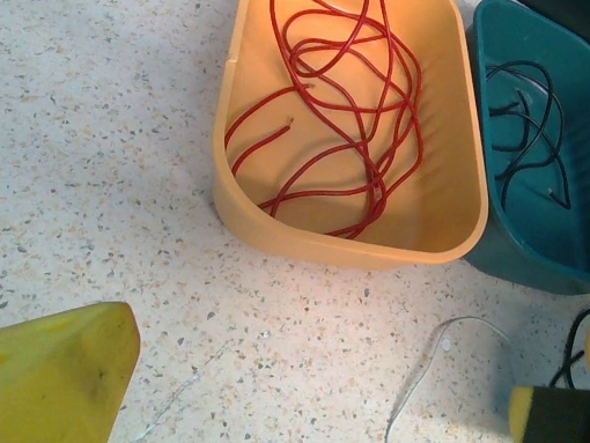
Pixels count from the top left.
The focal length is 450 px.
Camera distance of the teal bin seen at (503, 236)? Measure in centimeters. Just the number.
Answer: 27.1
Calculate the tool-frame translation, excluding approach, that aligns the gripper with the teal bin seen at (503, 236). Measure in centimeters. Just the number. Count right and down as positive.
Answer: +8.6, +8.9
